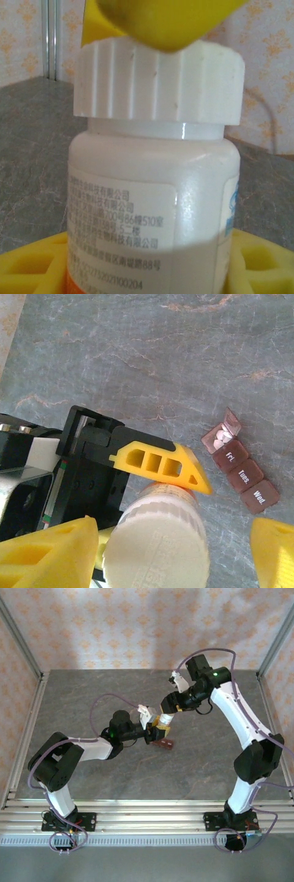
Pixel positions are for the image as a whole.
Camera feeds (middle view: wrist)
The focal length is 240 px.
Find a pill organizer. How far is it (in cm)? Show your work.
Pixel: (241, 468)
Opposite edges: (216, 425), (266, 507)
Size in the image = sqrt((266 - 216)**2 + (507 - 425)**2) = 96 px
Real size ~ 11.3 cm
Distance = focal length * real size / size in the image = 240 * 11.3 / 96 = 28.2 cm
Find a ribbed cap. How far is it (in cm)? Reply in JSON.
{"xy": [155, 545], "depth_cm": 9.0}
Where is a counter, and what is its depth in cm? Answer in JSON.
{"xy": [282, 367], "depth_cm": 28.3}
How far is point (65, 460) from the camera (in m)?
0.153
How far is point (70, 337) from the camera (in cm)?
45.8
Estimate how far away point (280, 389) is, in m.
0.284
